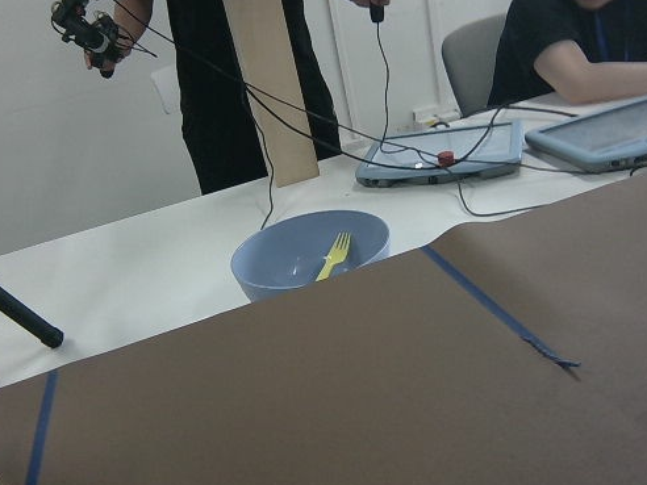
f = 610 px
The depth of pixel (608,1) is 1.379 m.
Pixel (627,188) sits 0.683 m from the camera.
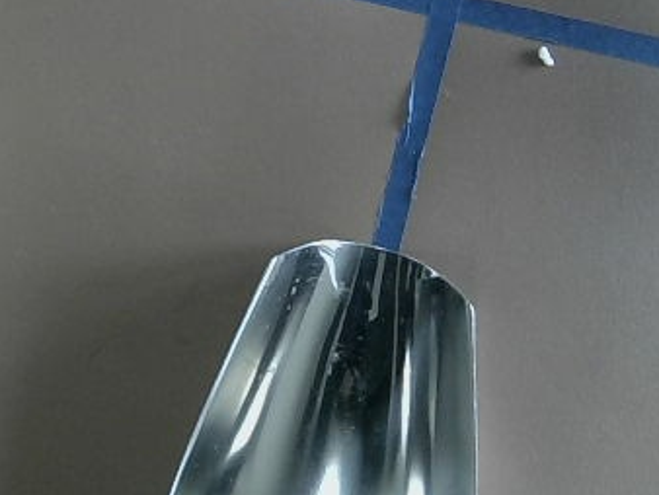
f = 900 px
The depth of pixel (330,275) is 0.309 m.
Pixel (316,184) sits 0.321 m from the camera.
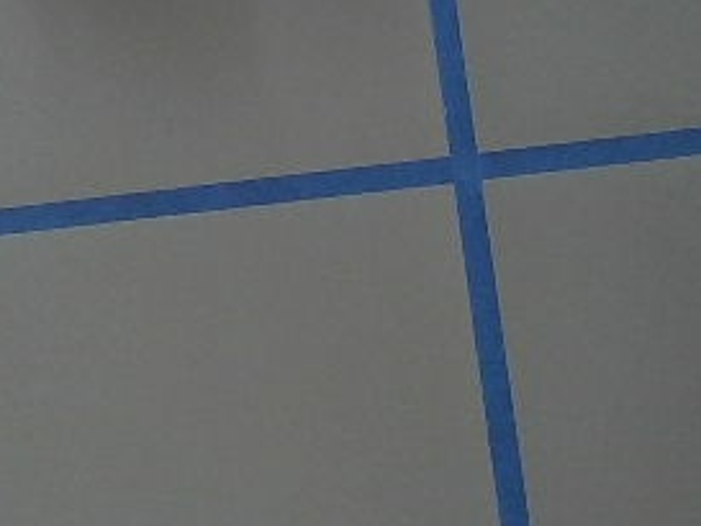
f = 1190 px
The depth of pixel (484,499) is 0.425 m.
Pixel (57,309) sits 0.430 m from the camera.
